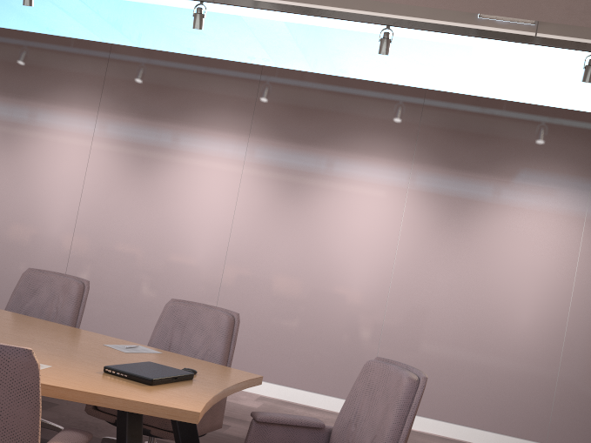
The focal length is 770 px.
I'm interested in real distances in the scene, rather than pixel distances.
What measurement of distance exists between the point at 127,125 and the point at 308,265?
7.38 ft

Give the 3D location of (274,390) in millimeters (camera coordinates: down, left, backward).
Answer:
(1554, 192, -7099)

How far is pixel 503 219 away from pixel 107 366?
4.69 metres

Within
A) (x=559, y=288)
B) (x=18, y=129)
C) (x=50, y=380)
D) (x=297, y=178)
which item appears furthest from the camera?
(x=18, y=129)

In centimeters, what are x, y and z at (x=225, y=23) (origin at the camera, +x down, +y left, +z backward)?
(-199, 70, -778)

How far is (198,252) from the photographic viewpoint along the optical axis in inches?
288

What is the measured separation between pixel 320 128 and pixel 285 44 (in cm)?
105

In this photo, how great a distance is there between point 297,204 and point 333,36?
174 centimetres

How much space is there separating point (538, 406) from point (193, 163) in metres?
3.82

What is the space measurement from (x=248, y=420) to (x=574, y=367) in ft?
9.41

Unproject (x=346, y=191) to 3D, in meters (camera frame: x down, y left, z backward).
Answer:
(-0.28, -0.47, -7.11)

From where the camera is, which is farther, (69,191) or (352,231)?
(69,191)

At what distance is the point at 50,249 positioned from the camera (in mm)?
7573

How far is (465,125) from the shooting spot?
22.9ft

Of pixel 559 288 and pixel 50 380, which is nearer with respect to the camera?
pixel 50 380

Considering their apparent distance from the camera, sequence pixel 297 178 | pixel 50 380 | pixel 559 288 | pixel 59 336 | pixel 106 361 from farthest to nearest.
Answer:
pixel 297 178, pixel 559 288, pixel 59 336, pixel 106 361, pixel 50 380

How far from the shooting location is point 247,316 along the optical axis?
7186 millimetres

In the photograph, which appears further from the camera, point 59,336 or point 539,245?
point 539,245

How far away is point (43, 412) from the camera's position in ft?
16.7

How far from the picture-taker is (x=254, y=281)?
720cm

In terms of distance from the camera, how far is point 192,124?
7.42 meters

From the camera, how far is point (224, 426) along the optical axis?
5661mm

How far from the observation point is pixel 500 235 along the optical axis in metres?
6.84
